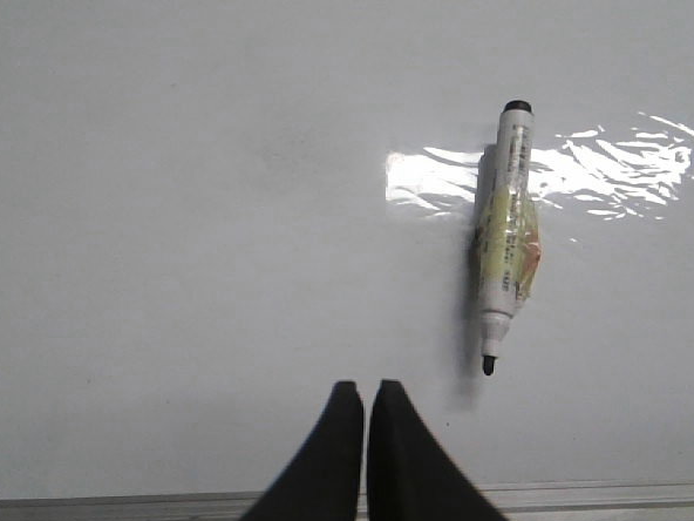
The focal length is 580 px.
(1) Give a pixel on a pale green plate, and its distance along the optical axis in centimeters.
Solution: I'd need a view that shows the pale green plate, and this one doesn't.
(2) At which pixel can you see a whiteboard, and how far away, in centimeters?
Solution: (169, 236), 26.6 cm
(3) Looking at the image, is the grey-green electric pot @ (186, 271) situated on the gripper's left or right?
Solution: There isn't a grey-green electric pot in this view.
